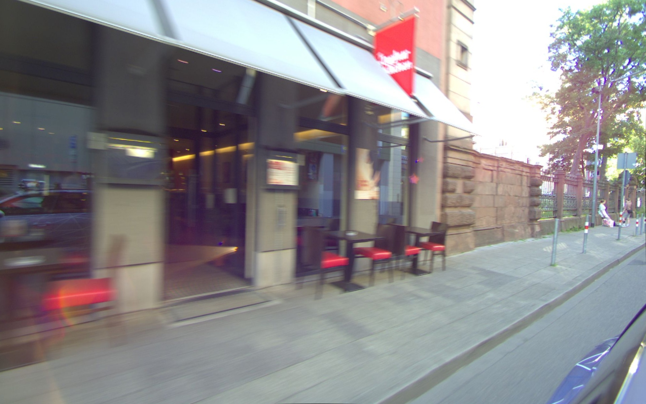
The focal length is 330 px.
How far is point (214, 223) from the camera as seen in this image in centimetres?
586

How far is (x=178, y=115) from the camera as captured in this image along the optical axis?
331 inches

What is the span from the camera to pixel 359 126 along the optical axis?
18.3ft

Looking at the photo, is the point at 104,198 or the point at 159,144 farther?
the point at 159,144

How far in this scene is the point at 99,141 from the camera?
10.4 ft

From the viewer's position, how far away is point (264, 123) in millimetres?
4422

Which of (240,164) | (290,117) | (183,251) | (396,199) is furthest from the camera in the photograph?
(396,199)

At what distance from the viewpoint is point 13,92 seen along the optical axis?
261 inches

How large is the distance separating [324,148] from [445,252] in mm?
4184

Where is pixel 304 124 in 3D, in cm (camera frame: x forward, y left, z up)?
(490, 21, 104)

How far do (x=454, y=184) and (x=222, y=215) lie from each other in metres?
5.20

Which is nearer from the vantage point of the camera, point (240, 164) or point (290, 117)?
point (290, 117)

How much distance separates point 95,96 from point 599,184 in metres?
21.7

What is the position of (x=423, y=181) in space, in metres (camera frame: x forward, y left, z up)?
(6.84, -2.16, 0.32)

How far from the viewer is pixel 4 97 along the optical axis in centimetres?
702

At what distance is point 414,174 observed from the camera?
6808 mm

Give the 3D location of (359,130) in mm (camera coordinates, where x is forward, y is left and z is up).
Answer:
(5583, -681, 1095)

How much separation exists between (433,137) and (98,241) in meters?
6.13

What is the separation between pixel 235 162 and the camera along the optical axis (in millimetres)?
5499

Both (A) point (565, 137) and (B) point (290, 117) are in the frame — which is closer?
(B) point (290, 117)

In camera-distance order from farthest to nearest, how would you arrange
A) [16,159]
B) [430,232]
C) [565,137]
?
1. [565,137]
2. [430,232]
3. [16,159]

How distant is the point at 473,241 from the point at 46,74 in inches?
339

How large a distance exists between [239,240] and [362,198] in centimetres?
215
